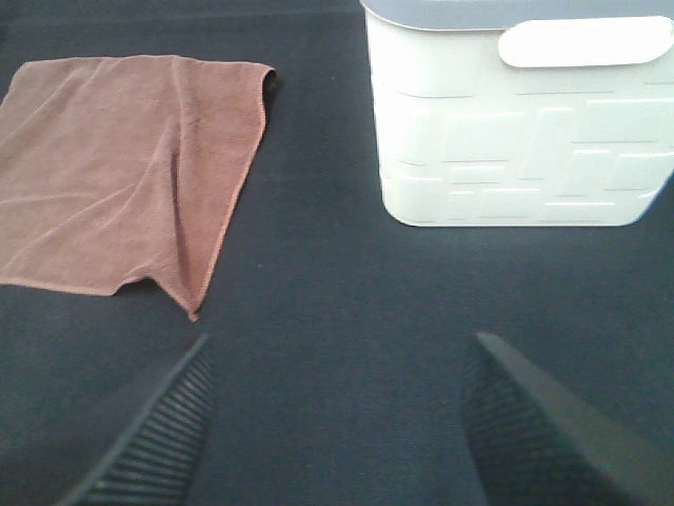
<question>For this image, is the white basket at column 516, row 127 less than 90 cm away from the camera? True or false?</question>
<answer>True</answer>
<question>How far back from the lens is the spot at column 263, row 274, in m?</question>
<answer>Maybe 0.429 m.</answer>
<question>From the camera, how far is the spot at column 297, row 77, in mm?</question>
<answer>It's about 596 mm away.</answer>
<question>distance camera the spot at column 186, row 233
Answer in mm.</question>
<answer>Its depth is about 461 mm.</answer>
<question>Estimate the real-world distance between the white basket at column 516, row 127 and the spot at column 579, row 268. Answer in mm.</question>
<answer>It's about 138 mm.</answer>
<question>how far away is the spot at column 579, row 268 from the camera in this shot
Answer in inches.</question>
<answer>Somewhere near 16.3 in.</answer>
